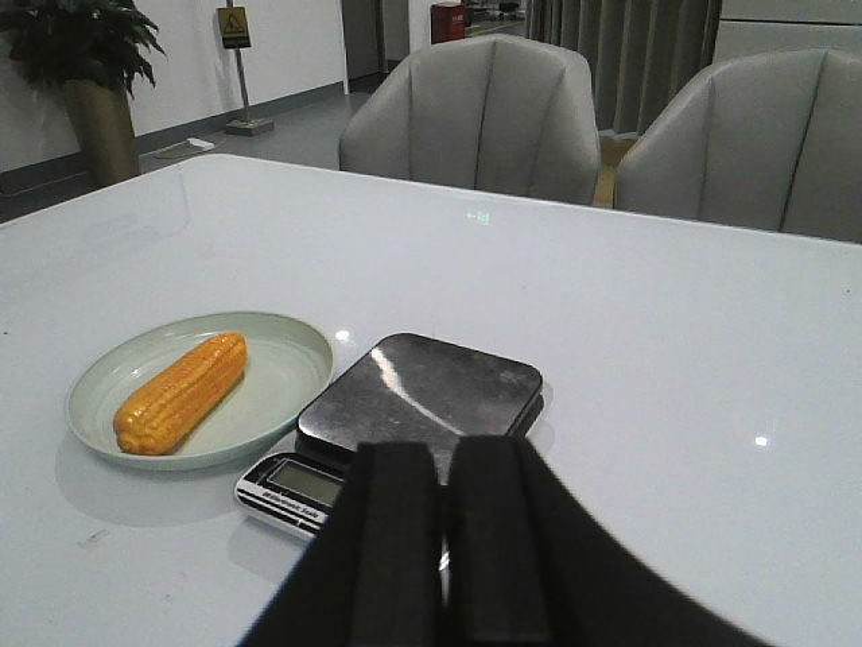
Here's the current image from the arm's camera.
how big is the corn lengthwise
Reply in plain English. Maybe 12.4 cm.
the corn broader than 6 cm no
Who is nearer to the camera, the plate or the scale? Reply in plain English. The closer one is the scale.
